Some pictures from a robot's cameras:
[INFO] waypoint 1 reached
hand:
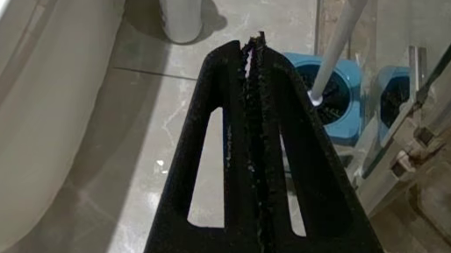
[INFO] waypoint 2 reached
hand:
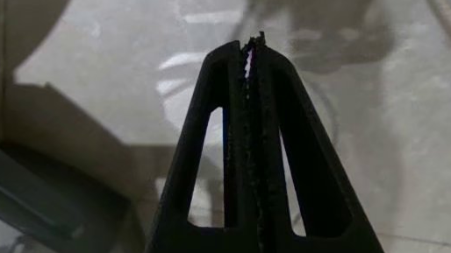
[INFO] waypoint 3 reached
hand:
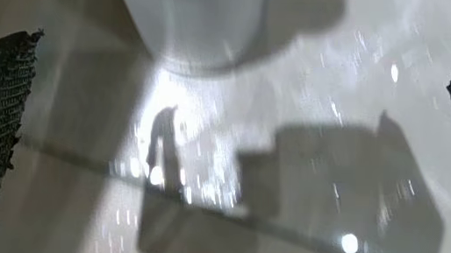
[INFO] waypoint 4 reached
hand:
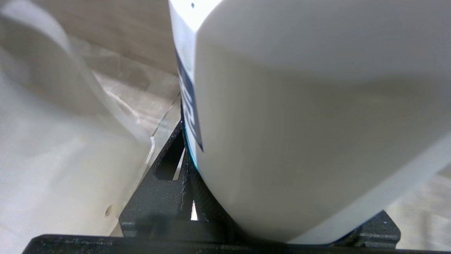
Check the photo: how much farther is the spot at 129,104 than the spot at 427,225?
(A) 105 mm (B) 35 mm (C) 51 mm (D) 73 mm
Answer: (A)
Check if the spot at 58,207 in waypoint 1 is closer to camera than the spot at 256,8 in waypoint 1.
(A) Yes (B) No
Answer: (A)
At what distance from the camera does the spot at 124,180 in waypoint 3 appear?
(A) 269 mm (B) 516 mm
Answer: (A)
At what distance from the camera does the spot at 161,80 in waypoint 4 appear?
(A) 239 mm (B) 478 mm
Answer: (B)
